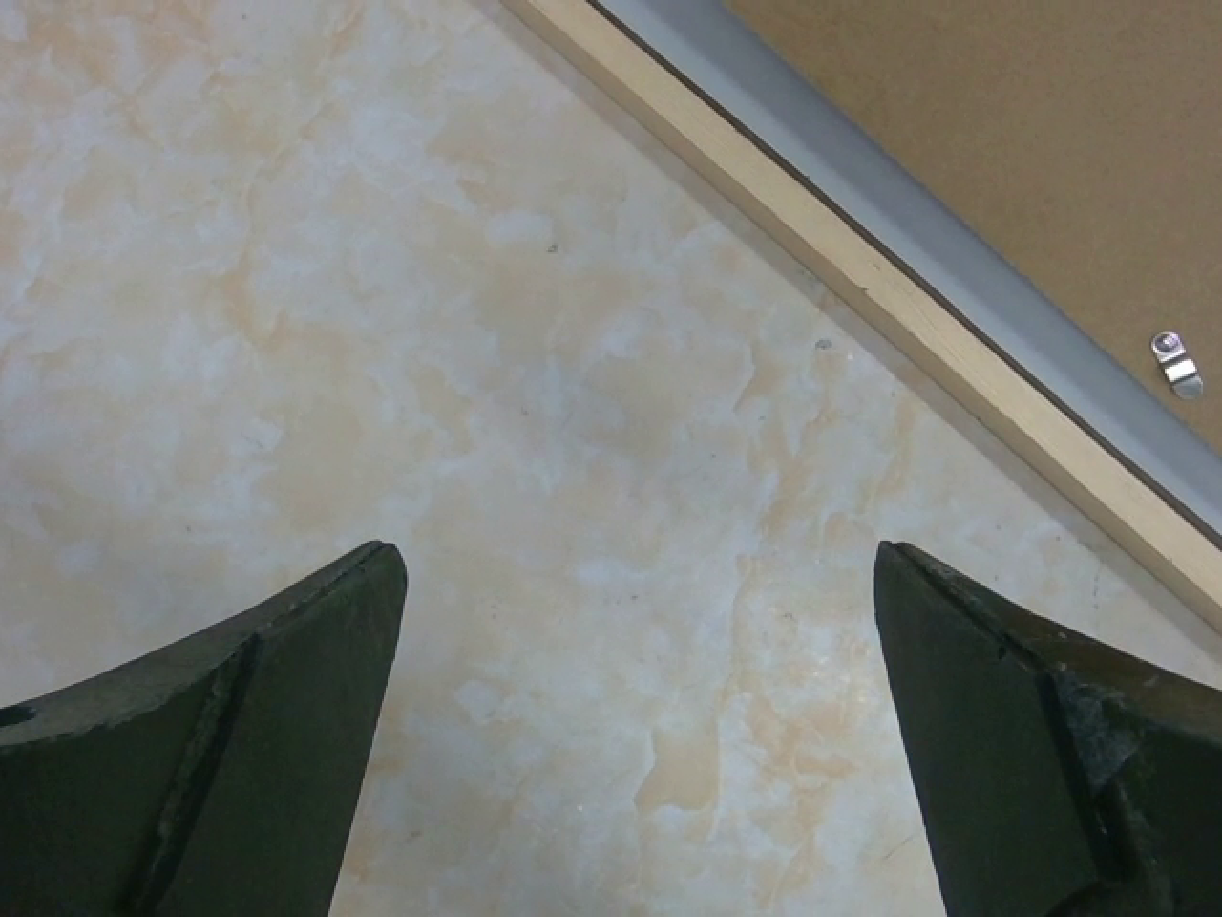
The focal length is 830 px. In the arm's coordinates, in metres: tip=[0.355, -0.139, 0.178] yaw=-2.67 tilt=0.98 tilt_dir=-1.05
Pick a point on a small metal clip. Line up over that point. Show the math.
Small metal clip: at (1180, 373)
Going straight down, the gripper lands at: (667, 559)
Error right in the picture ≈ 0.167 m
Error up in the picture ≈ 0.061 m
Picture right, in the arm's axes = (cos(yaw), sin(yaw)) = (cos(-2.67), sin(-2.67)) = (-0.891, -0.454)
Picture up, in the arm's axes = (-sin(yaw), cos(yaw)) = (0.454, -0.891)
Move = error right · picture right + error up · picture up = 0.167 · (-0.891, -0.454) + 0.061 · (0.454, -0.891) = (-0.121, -0.130) m
Target = tip + move = (0.355, -0.139) + (-0.121, -0.130) = (0.234, -0.269) m
Length of the move = √((-0.121)² + (-0.130)²) = 0.178 m
Lined up before moving (within 0.02 m)? 0.178 ≥ 0.02, so no
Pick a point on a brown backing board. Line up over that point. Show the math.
Brown backing board: at (1171, 148)
Going straight down, the gripper lands at: (667, 559)
Error right in the picture ≈ 0.143 m
Error up in the picture ≈ 0.115 m
Picture right, in the arm's axes = (cos(yaw), sin(yaw)) = (cos(-2.67), sin(-2.67)) = (-0.891, -0.454)
Picture up, in the arm's axes = (-sin(yaw), cos(yaw)) = (0.454, -0.891)
Move = error right · picture right + error up · picture up = 0.143 · (-0.891, -0.454) + 0.115 · (0.454, -0.891) = (-0.075, -0.167) m
Target = tip + move = (0.355, -0.139) + (-0.075, -0.167) = (0.280, -0.306) m
Length of the move = √((-0.075)² + (-0.167)²) = 0.183 m
Lined up before moving (within 0.02 m)? 0.183 ≥ 0.02, so no
